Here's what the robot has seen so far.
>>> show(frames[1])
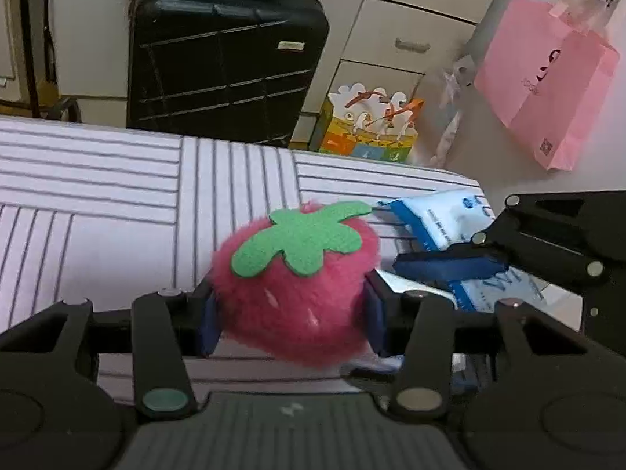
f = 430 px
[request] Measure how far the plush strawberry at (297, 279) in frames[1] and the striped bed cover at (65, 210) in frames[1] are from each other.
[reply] Roughly 13.9 centimetres.
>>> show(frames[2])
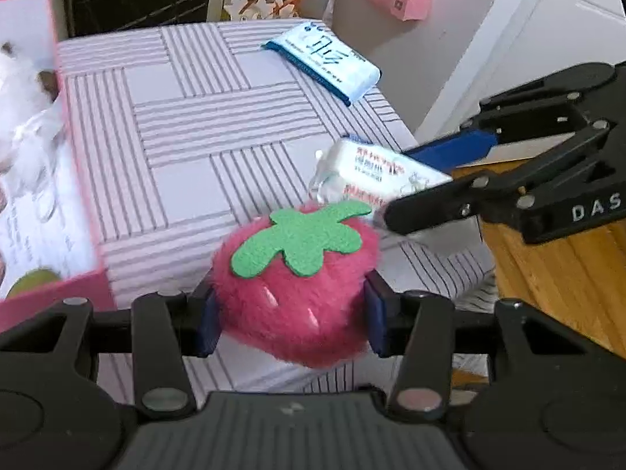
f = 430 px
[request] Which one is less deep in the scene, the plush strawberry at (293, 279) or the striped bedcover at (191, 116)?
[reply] The plush strawberry is nearer.
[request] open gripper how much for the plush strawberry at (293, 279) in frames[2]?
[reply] Somewhere near 4.5 centimetres.
